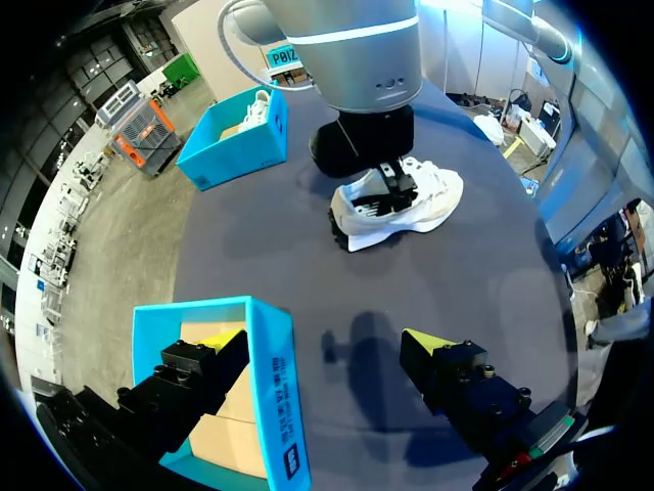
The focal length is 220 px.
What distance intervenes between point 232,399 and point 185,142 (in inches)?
143.30

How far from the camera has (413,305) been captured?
34.3 centimetres

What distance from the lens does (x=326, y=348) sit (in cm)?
34.3

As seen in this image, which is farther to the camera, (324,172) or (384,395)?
(384,395)

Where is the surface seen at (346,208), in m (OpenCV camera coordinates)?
(0.034, -0.066, 0.330)

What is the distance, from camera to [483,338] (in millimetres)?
285

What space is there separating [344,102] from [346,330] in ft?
1.077

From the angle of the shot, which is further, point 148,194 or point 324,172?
point 148,194

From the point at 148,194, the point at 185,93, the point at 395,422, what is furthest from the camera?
the point at 185,93

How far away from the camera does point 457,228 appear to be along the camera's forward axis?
0.380 m

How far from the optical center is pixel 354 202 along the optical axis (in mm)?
391

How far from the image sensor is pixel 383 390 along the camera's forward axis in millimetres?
293

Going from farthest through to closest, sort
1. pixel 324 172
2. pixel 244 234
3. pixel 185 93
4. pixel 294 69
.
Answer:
pixel 185 93 > pixel 294 69 > pixel 244 234 > pixel 324 172

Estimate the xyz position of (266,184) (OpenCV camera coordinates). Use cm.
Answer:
(-15.6, -17.4, 53.8)

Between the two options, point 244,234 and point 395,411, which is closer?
point 395,411

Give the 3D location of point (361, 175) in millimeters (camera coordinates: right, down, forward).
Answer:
(85, -178, 484)

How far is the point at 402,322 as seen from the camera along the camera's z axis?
1.099ft

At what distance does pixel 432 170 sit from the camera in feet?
1.106

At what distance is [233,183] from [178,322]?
1.349 feet

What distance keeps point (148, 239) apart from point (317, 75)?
2.559 metres

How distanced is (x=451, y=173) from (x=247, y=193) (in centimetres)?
49.4

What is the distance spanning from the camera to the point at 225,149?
480 millimetres

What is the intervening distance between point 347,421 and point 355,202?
1.294ft
